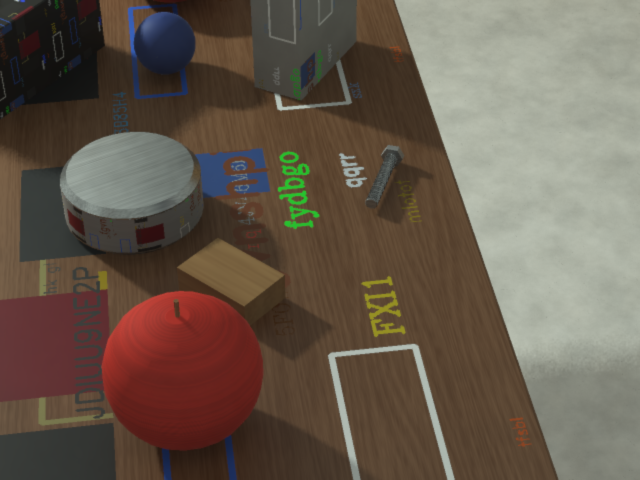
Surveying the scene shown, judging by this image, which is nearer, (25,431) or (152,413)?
(152,413)

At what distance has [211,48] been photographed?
1.071 meters

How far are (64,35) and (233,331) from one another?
0.365 meters

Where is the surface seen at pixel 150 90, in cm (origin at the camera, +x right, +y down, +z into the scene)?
(-11.7, -10.3, 103.1)

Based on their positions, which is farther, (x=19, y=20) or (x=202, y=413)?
(x=19, y=20)

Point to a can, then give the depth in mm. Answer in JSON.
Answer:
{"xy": [132, 193], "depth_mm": 886}

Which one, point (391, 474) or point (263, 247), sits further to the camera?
point (263, 247)

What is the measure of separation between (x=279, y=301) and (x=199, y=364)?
0.140 metres

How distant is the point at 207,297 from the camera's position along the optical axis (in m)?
0.763

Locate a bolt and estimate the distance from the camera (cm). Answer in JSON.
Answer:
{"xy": [384, 174], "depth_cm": 93.9}

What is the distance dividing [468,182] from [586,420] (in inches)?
18.57

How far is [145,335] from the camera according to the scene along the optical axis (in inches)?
29.04

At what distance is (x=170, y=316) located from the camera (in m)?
0.744

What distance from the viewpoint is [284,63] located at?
1.006 m

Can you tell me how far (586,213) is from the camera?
206.3 centimetres

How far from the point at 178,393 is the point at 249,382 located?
0.039 meters

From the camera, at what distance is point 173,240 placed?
89.7 cm

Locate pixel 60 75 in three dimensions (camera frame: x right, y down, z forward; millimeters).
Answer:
(-181, -115, 1043)

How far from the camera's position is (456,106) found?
2.263m
